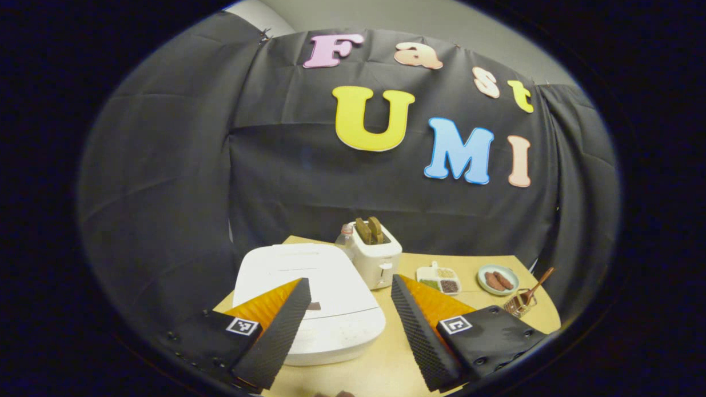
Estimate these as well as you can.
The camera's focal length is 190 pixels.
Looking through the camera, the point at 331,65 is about 27 in away.
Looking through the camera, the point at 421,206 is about 31 in away.
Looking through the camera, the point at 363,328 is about 8 in away.
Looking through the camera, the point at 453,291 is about 19 in away.
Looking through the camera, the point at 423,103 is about 27 in away.
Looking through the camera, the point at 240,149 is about 30 in away.
